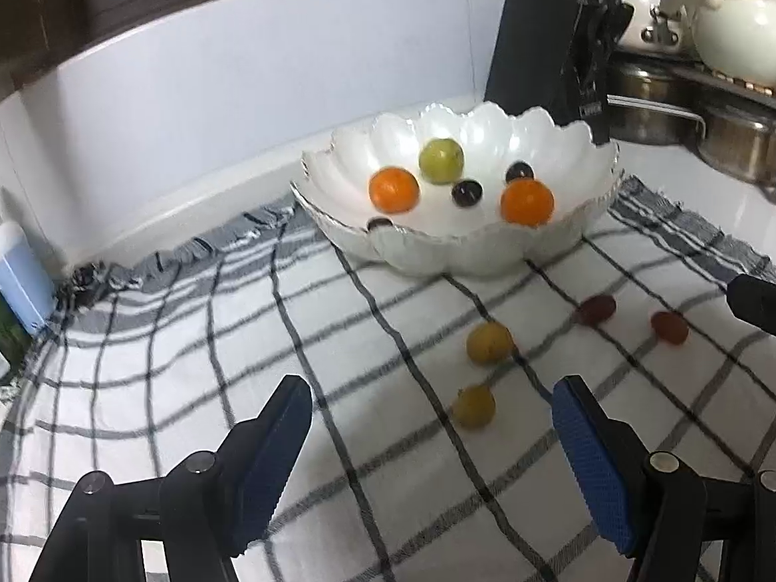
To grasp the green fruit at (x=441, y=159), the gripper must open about 4.6cm.
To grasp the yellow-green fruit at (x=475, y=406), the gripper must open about 2.3cm.
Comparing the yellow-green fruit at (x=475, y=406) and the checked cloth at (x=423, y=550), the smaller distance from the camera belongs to the checked cloth.
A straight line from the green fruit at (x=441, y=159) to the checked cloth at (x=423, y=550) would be 34.3cm long.
